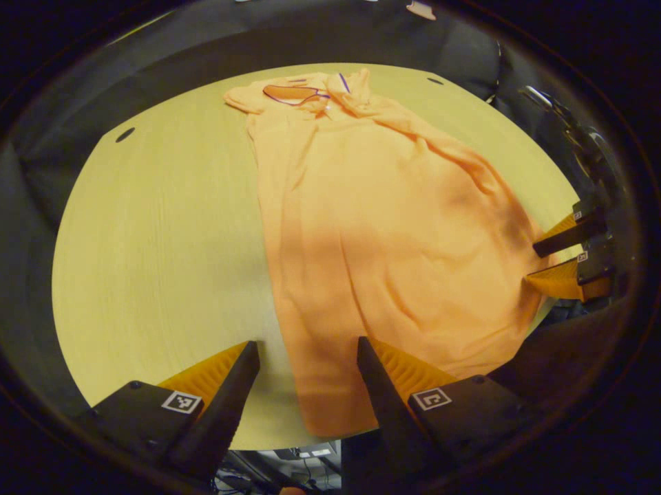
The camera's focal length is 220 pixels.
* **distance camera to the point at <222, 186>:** 20.4 cm
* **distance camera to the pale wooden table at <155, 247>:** 17.0 cm
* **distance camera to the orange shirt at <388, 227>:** 19.4 cm
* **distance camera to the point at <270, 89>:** 27.3 cm
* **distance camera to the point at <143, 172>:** 21.3 cm
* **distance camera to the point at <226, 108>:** 28.5 cm
